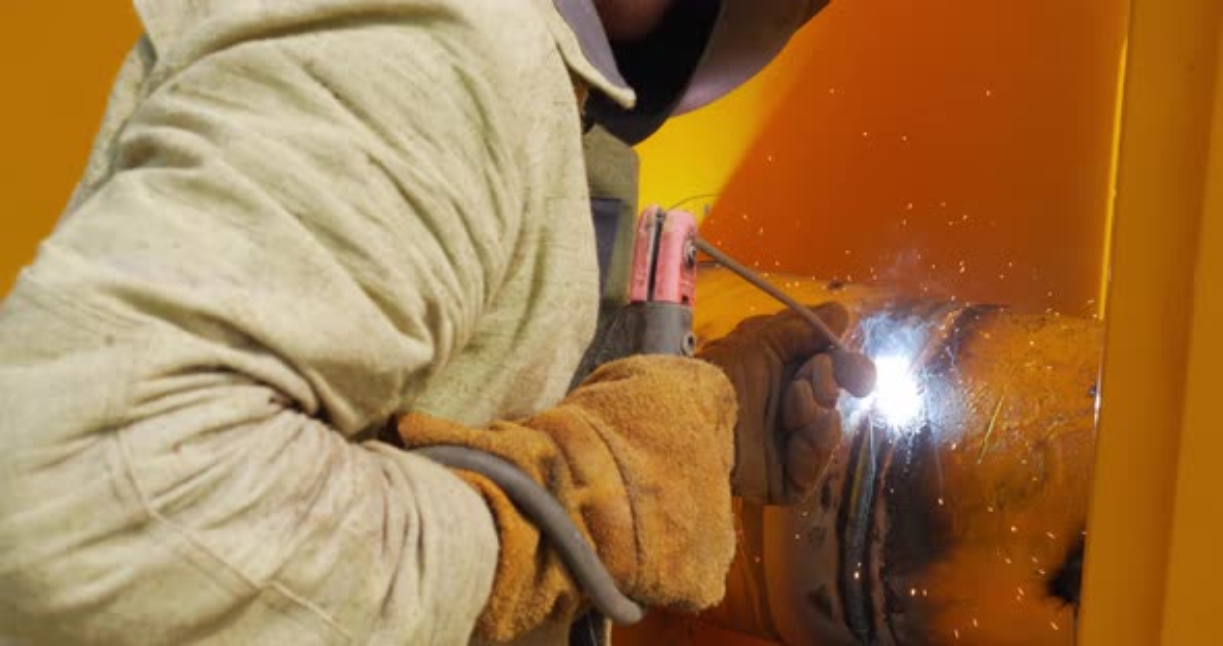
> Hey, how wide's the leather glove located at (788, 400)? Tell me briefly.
Roughly 0.136 meters.
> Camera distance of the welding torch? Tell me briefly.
Estimated at 1.133 meters.
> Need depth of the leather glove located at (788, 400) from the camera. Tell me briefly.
1.241 meters or so.
